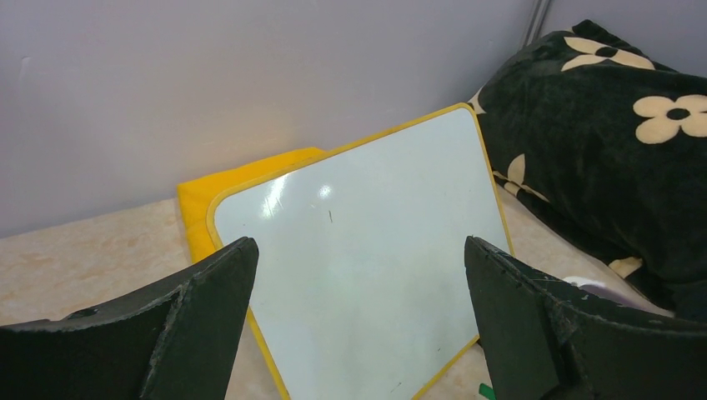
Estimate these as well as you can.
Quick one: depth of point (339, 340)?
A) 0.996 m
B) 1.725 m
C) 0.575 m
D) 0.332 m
D
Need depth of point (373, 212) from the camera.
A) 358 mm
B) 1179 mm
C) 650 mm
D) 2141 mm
A
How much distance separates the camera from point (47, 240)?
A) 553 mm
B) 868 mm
A
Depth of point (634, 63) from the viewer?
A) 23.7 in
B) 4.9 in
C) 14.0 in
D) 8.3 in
A
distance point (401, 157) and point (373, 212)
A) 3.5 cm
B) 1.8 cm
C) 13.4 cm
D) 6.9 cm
D
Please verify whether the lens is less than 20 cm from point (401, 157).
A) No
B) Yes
A
